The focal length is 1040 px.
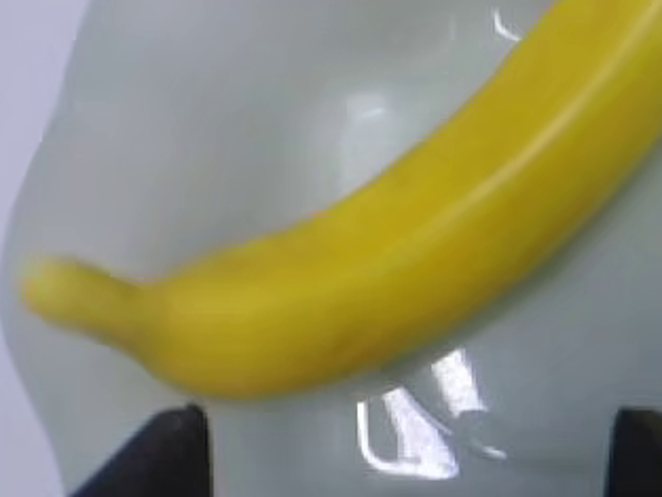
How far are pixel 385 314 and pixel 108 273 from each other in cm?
5.6

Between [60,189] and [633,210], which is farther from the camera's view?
[633,210]

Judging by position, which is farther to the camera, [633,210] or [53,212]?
[633,210]

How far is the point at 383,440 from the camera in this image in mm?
243

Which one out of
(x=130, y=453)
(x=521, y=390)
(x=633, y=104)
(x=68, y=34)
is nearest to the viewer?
(x=130, y=453)

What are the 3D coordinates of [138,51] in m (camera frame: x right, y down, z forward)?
(-0.042, -0.043, 0.228)

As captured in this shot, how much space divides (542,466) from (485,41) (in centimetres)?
10.2

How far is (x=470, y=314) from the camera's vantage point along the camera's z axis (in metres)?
0.23

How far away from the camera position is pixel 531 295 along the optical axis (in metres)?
0.24

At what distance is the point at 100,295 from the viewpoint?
20.5 centimetres

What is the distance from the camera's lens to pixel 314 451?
0.24 m

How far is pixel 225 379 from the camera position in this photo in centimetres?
21.8

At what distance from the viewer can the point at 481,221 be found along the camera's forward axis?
0.21m

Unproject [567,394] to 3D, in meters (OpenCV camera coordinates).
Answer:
(0.055, 0.034, 0.239)

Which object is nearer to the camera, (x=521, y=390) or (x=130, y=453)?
(x=130, y=453)

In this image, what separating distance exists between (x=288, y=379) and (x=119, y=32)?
8.2 centimetres

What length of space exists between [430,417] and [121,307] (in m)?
0.08

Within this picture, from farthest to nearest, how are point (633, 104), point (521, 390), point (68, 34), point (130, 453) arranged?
point (68, 34), point (521, 390), point (633, 104), point (130, 453)

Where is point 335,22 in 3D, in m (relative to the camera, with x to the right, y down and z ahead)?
(0.001, -0.055, 0.250)

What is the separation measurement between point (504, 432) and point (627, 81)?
0.282ft

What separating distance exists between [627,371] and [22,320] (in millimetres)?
132

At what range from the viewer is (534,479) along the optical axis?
0.23 m

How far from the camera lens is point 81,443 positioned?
206 mm
